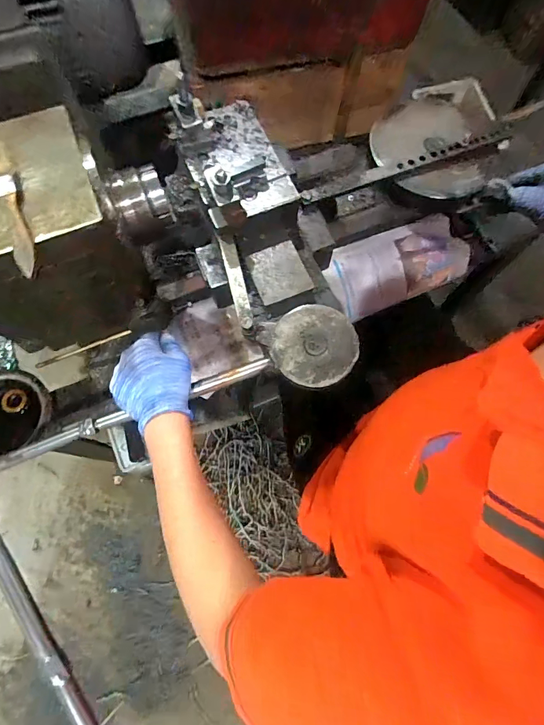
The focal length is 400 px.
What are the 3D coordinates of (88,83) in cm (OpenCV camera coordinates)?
(-28.2, -42.9, 60.2)

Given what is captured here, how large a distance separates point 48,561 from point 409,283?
1.27 meters

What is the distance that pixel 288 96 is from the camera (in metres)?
0.66

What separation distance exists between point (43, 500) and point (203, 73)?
1.31 metres

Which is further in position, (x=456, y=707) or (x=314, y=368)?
(x=314, y=368)

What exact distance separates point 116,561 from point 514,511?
1300 mm

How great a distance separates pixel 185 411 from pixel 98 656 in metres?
1.12

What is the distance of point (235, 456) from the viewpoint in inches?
49.13

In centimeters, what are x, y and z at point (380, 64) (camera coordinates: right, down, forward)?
(17.8, -48.9, 64.6)

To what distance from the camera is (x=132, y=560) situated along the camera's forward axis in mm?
1204

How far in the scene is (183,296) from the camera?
543 mm

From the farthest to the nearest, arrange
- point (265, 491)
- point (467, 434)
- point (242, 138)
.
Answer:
1. point (265, 491)
2. point (242, 138)
3. point (467, 434)

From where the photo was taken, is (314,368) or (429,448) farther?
(314,368)

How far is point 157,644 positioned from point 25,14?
1.42 m

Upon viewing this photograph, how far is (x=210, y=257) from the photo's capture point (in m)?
0.53

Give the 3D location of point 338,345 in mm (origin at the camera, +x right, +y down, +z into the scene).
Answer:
(78, -20, 463)

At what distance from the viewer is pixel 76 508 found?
1.26 meters

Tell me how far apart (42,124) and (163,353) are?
0.871ft

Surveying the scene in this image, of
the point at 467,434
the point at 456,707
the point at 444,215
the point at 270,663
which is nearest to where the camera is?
the point at 456,707

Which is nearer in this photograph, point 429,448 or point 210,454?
point 429,448

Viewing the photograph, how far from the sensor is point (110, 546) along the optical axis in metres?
1.21

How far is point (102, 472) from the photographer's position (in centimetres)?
126.9

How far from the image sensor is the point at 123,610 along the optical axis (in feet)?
3.83
